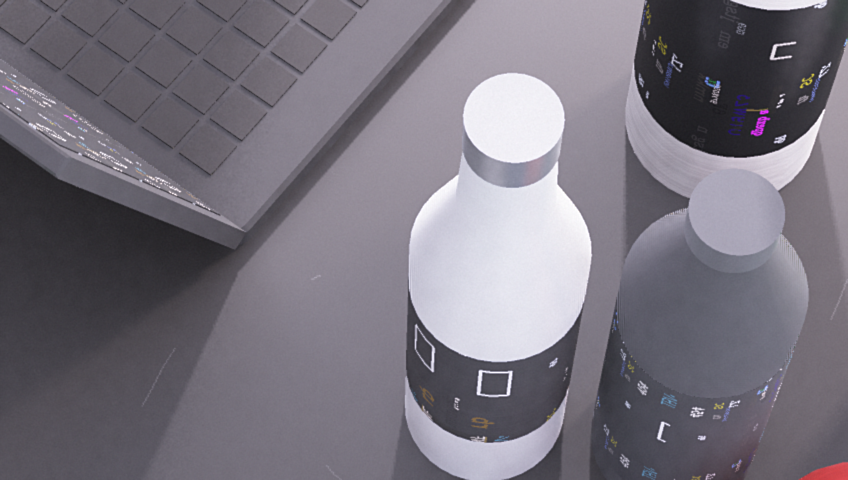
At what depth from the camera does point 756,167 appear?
100.2cm

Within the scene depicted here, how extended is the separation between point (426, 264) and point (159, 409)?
177mm

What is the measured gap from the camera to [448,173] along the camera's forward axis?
1.033m

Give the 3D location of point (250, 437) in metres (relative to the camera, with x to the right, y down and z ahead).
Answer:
(-0.065, 0.074, 0.984)

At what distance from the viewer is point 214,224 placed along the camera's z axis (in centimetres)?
97.2

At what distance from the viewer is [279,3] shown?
1050 mm

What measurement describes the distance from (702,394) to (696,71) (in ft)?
0.447

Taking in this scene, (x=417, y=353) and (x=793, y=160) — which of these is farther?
(x=793, y=160)

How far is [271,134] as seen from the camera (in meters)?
1.026

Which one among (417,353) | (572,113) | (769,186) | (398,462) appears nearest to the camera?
(769,186)

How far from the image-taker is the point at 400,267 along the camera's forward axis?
39.97 inches

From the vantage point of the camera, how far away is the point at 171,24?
1046mm

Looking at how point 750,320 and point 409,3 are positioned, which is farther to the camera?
point 409,3

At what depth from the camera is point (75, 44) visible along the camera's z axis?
1.040 metres

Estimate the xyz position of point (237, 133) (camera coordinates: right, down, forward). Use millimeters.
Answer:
(-73, -41, 1024)

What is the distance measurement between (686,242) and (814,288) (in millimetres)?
195

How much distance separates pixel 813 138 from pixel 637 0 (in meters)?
0.099
